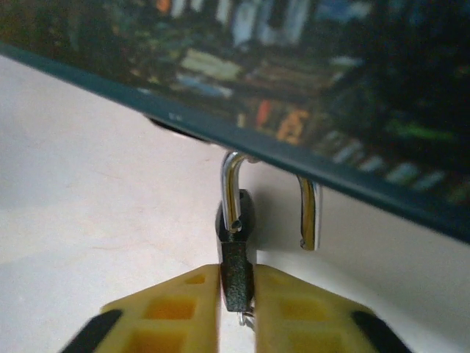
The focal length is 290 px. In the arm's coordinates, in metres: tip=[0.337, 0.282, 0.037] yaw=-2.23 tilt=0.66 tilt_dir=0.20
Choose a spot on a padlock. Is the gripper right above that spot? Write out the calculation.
Padlock: at (236, 276)
Going straight down, the gripper lands at: (237, 279)
Gap right in the image: about 0.003 m
Gap up in the image: about 0.004 m
Image right, in the arm's axes = (cos(yaw), sin(yaw)) = (cos(-2.23), sin(-2.23)) = (-0.612, -0.790)
Image up, in the arm's axes = (-sin(yaw), cos(yaw)) = (0.790, -0.612)
Move = gap right * image right + gap up * image up = 0.003 * (-0.612, -0.790) + 0.004 * (0.790, -0.612) = (0.001, -0.005) m
Target = tip + move = (0.337, 0.282) + (0.001, -0.005) = (0.338, 0.277) m
Length of the move = sqrt(0.001^2 + (-0.005)^2) = 0.005 m
Lined up (within 0.02 m)? 0.005 < 0.02, so yes
